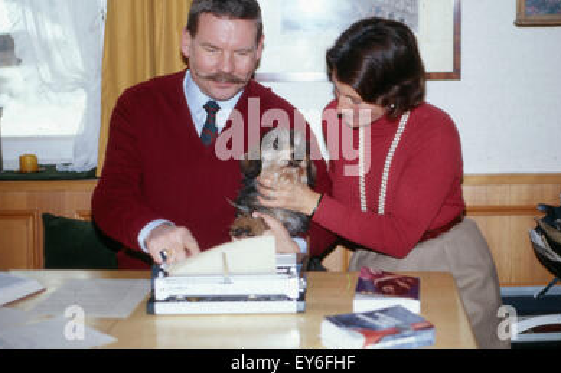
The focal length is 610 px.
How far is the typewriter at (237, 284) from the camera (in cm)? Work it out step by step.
Opposite edges: (151, 274), (305, 274)
True size ≈ 36.4 cm
Size in pixels = 305 − 151 = 154 px
Depth = focal length × true size ÷ size in pixels = 610 × 36.4 ÷ 154 = 144.2 cm
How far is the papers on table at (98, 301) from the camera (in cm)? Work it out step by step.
Opposite edges: (42, 298), (146, 298)
True size ≈ 26.7 cm
Size in pixels = 146 − 42 = 104 px
Depth = focal length × true size ÷ size in pixels = 610 × 26.7 ÷ 104 = 156.6 cm
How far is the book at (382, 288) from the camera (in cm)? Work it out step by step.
Opposite edges: (354, 290), (420, 292)
True size ≈ 16.0 cm
Size in pixels = √((420 − 354)² + (292 − 290)²) = 66 px
Depth = focal length × true size ÷ size in pixels = 610 × 16.0 ÷ 66 = 147.9 cm
